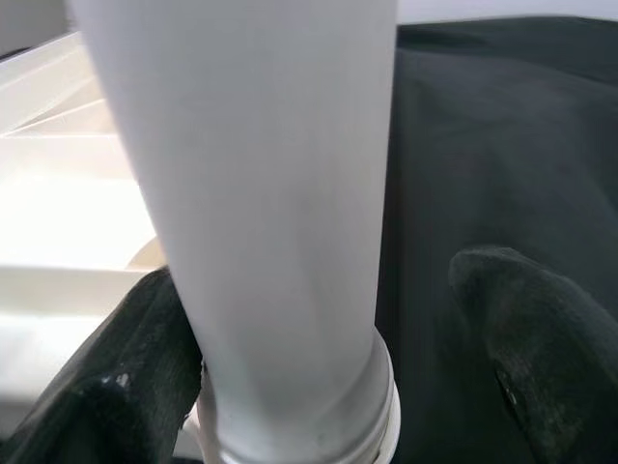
the depth at the spot at pixel 221,296?
=> 2.4 in
Depth of the spot at pixel 218,423 from the viewer?
=> 3.1 in
What's the range from the camera to the spot at pixel 547,311?
=> 2.7 in
From the spot at pixel 221,296, how far is the spot at pixel 246,444?
=> 1.4 in
